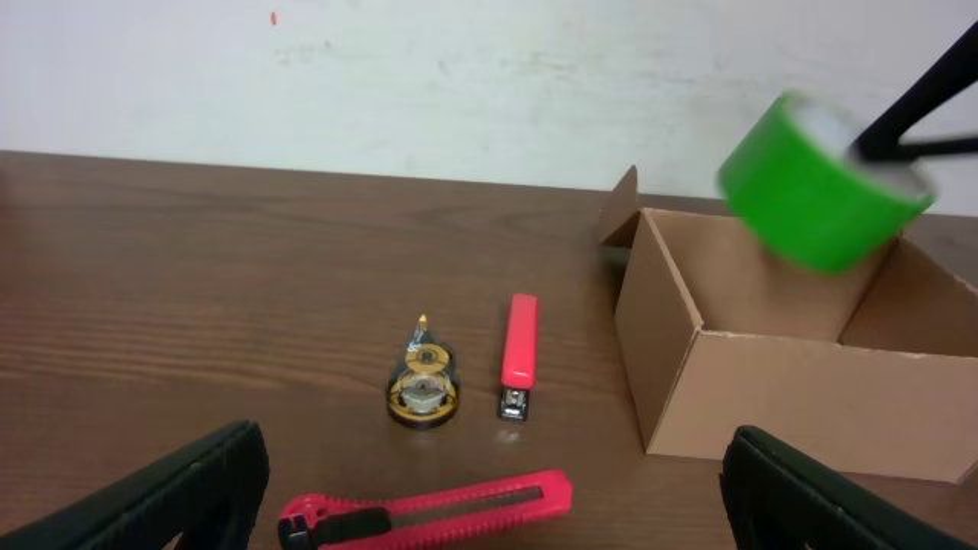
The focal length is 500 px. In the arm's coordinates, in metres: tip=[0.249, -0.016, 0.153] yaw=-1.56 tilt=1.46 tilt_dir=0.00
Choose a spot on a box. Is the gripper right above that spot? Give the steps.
Box: at (830, 359)
Where the gripper would land: below the image
Gap right in the image: about 0.175 m
Gap up in the image: about 0.120 m
Image right, in the arm's axes = (cos(yaw), sin(yaw)) = (cos(-1.56), sin(-1.56)) = (0.011, -1.000)
Image up, in the arm's axes = (-sin(yaw), cos(yaw)) = (1.000, 0.011)
Move = gap right * image right + gap up * image up = 0.175 * (0.011, -1.000) + 0.120 * (1.000, 0.011) = (0.122, -0.174) m
Goal = tip + move = (0.249, -0.016) + (0.122, -0.174) = (0.371, -0.190) m
Length of the move = sqrt(0.122^2 + (-0.174)^2) = 0.213 m
Lined up (within 0.02 m)? 0.213 >= 0.02, so no
